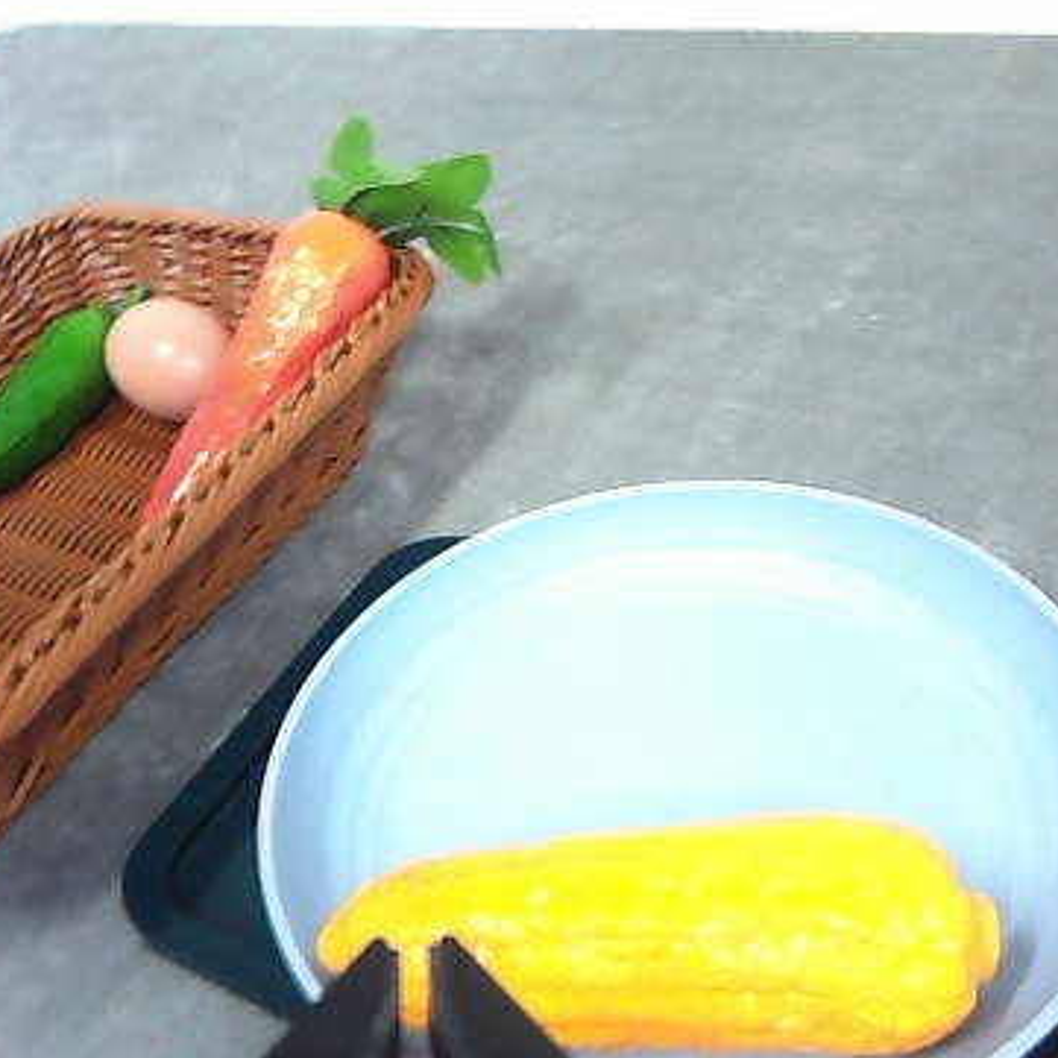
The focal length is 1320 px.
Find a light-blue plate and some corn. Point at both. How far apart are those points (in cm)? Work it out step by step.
Light-blue plate: pixel (681, 649), depth: about 36.1 cm
Corn: pixel (810, 933), depth: about 25.1 cm
Offset across the image: about 5.5 cm
Depth offset = 36.1 - 25.1 = 11.0 cm
Total distance = sqrt(offset across the image^2 + depth offset^2) = sqrt(5.5^2 + 11.0^2) = 12.3 cm
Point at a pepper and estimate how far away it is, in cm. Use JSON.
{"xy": [54, 391], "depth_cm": 47.9}
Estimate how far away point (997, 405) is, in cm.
42.2
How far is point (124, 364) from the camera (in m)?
0.478
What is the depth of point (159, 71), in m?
0.817
